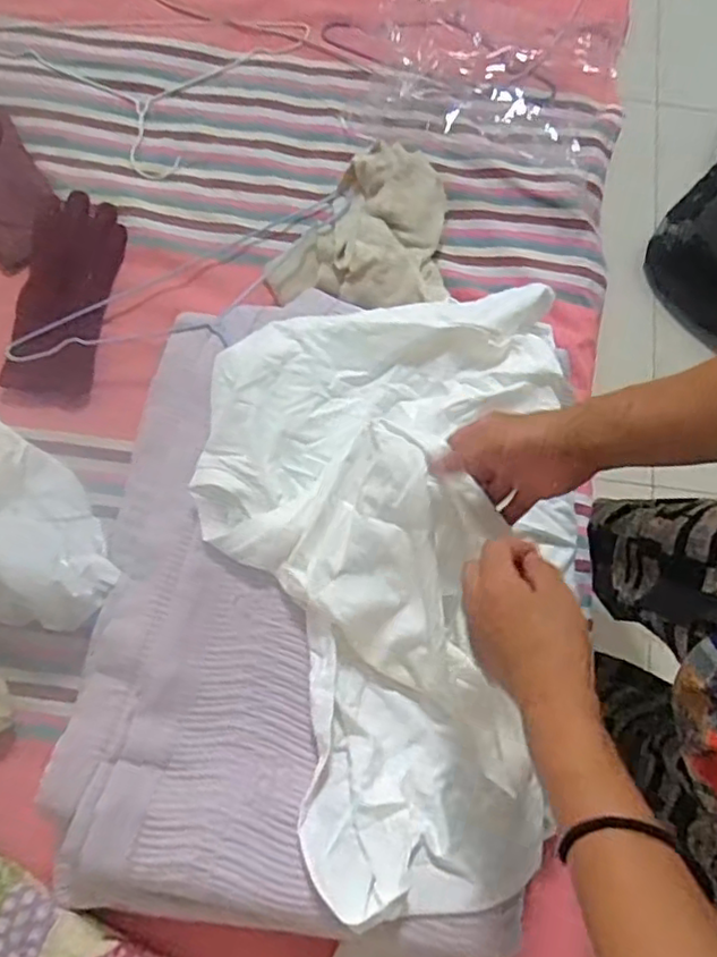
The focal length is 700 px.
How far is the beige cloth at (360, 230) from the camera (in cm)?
76.7
